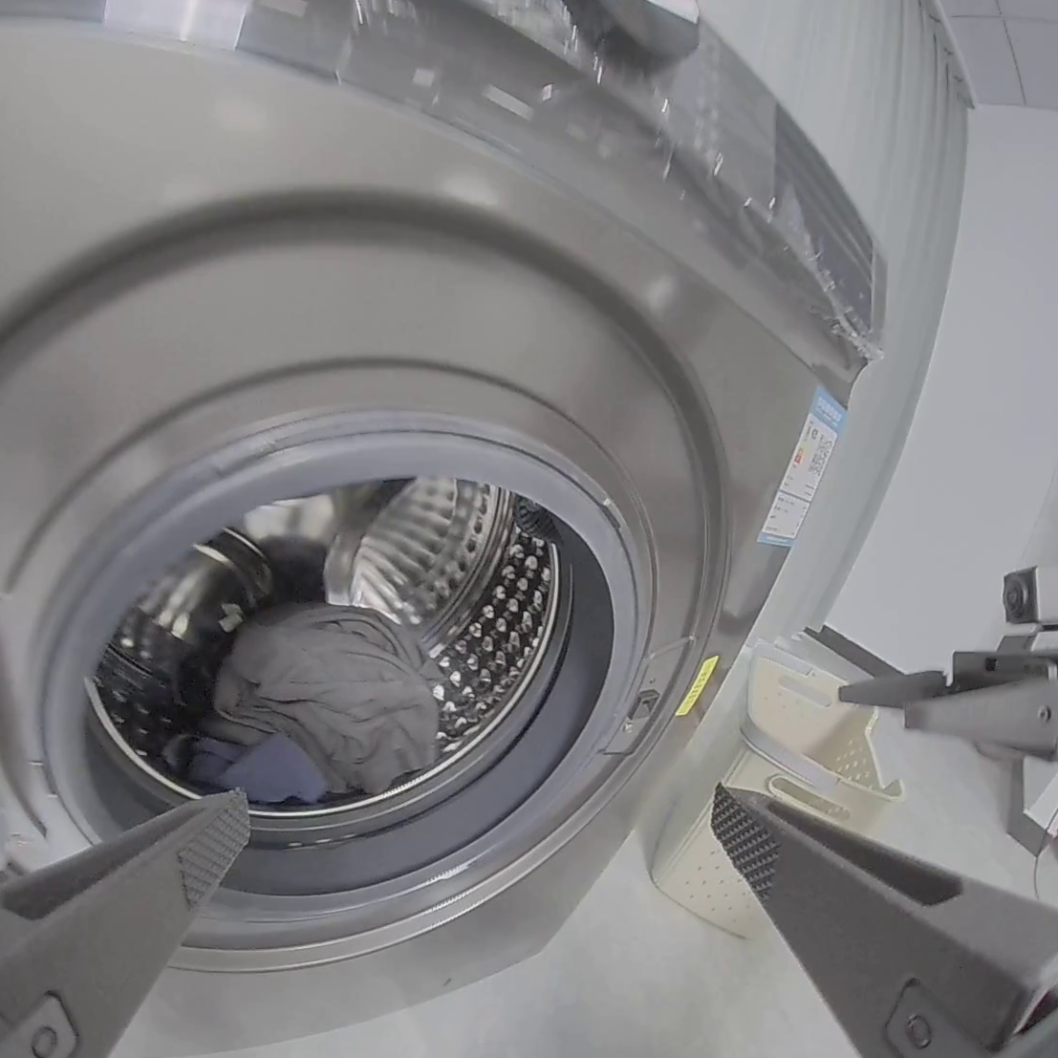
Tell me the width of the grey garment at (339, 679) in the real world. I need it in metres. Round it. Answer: 0.17 metres.
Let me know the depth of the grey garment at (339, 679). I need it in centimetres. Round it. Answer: 36 centimetres.
